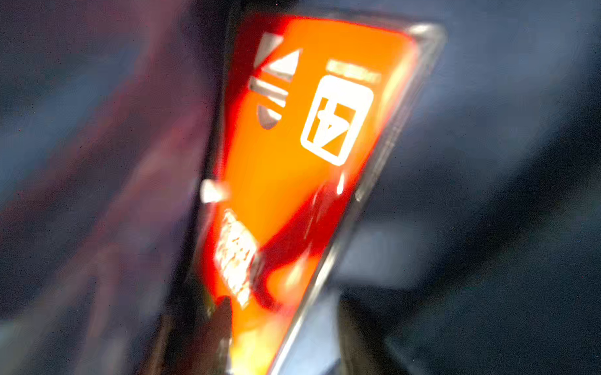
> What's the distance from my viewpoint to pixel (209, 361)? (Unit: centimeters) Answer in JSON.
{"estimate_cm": 6.4}
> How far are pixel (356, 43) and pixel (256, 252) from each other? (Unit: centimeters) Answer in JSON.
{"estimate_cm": 10.1}
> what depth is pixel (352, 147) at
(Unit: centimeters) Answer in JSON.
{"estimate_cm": 8.6}
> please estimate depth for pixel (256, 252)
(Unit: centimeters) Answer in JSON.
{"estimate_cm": 11.8}
